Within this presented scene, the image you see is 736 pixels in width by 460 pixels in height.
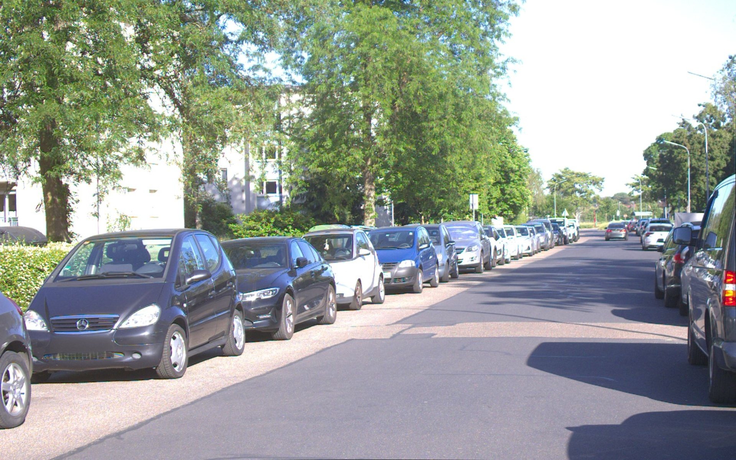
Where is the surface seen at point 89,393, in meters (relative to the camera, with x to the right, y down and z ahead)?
(-2.69, 1.63, 12.82)

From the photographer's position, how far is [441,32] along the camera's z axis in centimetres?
6739

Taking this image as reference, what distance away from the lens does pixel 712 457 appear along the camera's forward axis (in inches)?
340

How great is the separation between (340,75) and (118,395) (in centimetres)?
5740

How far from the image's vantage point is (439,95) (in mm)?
65714

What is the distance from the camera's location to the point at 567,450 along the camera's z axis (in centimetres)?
886

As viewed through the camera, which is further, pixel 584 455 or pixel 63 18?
pixel 63 18

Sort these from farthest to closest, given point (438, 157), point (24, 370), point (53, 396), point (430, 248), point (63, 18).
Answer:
1. point (438, 157)
2. point (430, 248)
3. point (63, 18)
4. point (53, 396)
5. point (24, 370)

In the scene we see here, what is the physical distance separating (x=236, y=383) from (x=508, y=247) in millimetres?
33946

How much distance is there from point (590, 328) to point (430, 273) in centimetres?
1143

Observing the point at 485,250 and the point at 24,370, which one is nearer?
the point at 24,370

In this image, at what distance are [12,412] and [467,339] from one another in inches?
329

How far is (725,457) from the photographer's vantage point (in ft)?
28.4

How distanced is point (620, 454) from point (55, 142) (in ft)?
79.3

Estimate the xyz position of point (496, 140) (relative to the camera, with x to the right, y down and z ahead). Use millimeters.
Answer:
(6855, -4403, 68703)

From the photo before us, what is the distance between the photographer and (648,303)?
78.9ft

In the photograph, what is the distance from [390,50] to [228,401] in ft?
175

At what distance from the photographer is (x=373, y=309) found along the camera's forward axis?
24.7 m

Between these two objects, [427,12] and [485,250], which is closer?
[485,250]

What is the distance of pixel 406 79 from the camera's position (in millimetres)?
65435

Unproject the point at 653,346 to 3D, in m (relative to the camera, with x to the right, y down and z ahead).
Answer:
(3.52, 1.48, 16.10)

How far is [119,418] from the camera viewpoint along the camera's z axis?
10696 millimetres

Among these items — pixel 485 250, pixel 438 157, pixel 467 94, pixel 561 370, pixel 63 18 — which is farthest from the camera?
pixel 438 157
